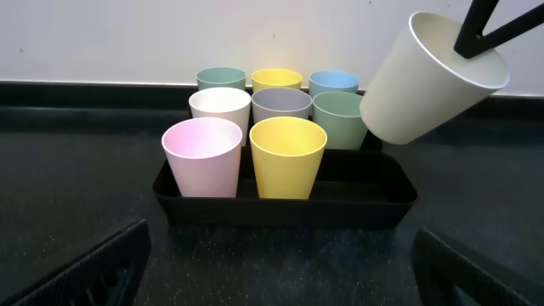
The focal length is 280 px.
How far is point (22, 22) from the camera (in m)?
0.431
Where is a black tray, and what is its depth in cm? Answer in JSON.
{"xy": [363, 179], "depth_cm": 34.5}
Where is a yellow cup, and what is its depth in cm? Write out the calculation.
Location: (287, 138)
Edge pixels: (288, 116), (288, 198)
Span in pixels = 198 - 116 = 82 px
Physical span ~ 8.6 cm
Distance = focal length * physical span / span in pixels = 280 * 8.6 / 82 = 29.4 cm
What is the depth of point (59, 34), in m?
0.440
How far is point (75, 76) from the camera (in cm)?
47.4
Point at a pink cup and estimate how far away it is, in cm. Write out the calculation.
Location: (202, 139)
Edge pixels: (201, 117), (201, 196)
Span in pixels = 196 - 117 = 79 px
Physical span ~ 8.0 cm
Distance = focal length * physical span / span in pixels = 280 * 8.0 / 79 = 28.4 cm
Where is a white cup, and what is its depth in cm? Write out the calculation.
Location: (429, 83)
Edge pixels: (385, 59), (466, 108)
Span in pixels = sqrt((466 - 385)**2 + (108 - 59)**2) = 95 px
Physical span ~ 6.6 cm
Distance = focal length * physical span / span in pixels = 280 * 6.6 / 95 = 19.5 cm
